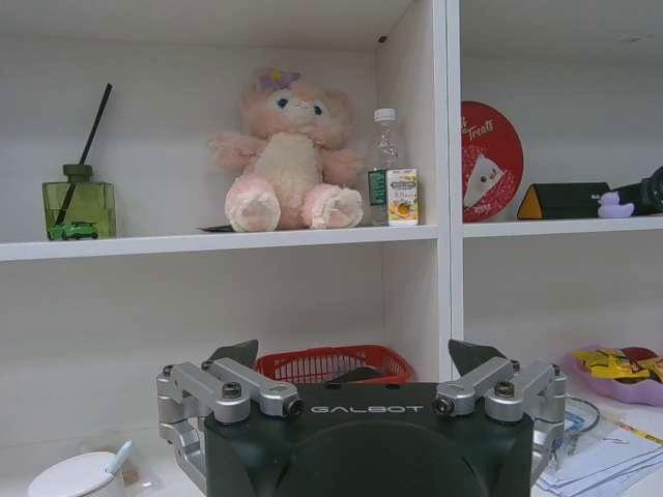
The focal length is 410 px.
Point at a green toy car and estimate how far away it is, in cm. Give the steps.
Pixel: (77, 230)
Opposite edges: (49, 230), (96, 230)
Size in the image = 96 − 49 = 47 px
True size ≈ 5.7 cm
Depth = focal length × true size / size in the image = 410 × 5.7 / 47 = 49.7 cm
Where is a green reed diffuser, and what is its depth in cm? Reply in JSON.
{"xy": [79, 204], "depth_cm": 63.7}
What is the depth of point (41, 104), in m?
0.65
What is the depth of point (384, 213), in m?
0.62
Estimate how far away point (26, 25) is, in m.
0.60
